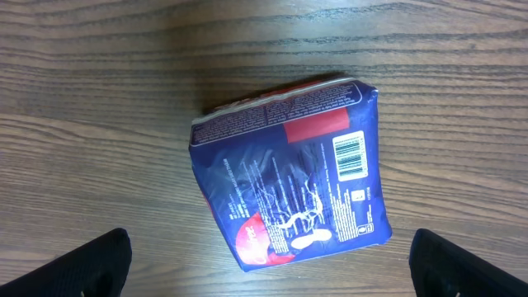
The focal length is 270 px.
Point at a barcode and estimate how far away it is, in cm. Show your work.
Location: (349, 143)
Opposite edges: (335, 158), (366, 154)
Size in pixels = sqrt((366 - 335)^2 + (158 - 154)^2) = 31 px
True size ≈ 1.9 cm
Depth = focal length * true size / size in pixels = 270 * 1.9 / 31 = 16.5 cm
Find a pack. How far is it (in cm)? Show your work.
Location: (283, 148)
Opposite edges: (203, 193), (378, 157)
Size in pixels = sqrt((378 - 203)^2 + (193 - 157)^2) = 179 px
True size ≈ 11.4 cm
Depth = focal length * true size / size in pixels = 270 * 11.4 / 179 = 17.2 cm
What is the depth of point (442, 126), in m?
0.218
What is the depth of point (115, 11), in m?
0.177
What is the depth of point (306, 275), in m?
0.304
